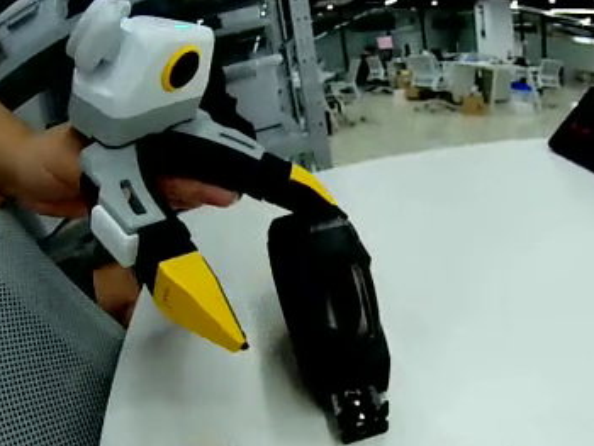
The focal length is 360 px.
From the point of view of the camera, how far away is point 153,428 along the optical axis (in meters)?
0.19

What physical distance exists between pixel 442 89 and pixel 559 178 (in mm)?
4635

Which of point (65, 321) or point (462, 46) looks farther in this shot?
point (462, 46)

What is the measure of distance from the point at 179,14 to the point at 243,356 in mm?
1259

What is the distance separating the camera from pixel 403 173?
0.46 m

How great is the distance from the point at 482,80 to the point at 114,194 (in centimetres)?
487.4

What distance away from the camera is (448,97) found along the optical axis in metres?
4.30

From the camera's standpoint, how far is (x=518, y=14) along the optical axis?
170.26 inches

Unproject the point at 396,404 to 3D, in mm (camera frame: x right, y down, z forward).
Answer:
(49, 94, 164)

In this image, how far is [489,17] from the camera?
4.46 m

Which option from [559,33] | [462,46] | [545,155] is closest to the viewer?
[545,155]

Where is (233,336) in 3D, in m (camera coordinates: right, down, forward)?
(-0.026, 0.044, 0.136)

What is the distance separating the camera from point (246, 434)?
0.17m

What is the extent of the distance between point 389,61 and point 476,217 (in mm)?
5756

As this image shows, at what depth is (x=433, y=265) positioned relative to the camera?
0.874ft

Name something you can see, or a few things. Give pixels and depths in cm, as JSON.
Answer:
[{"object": "tape measure", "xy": [326, 304], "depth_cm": 16.5}]

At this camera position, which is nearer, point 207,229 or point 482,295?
point 482,295

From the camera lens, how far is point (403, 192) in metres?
0.41
